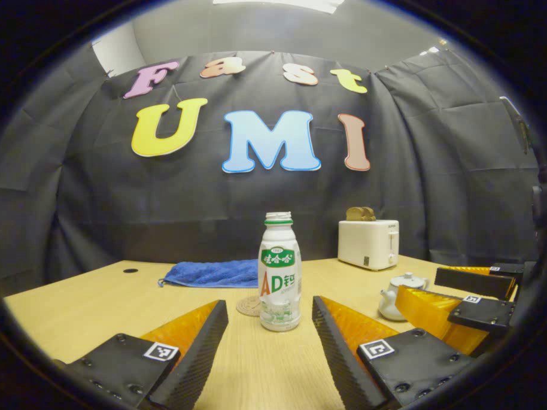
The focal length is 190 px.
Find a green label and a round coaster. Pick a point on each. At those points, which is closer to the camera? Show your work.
Green label: pixel (277, 258), depth ~ 23.7 cm
Round coaster: pixel (248, 306), depth ~ 34.0 cm
Depths: 23.7 < 34.0
Closer to the camera: green label
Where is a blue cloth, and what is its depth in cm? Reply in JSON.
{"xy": [213, 274], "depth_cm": 47.4}
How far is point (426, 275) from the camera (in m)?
0.380
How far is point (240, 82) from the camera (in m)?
0.652
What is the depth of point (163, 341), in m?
0.074
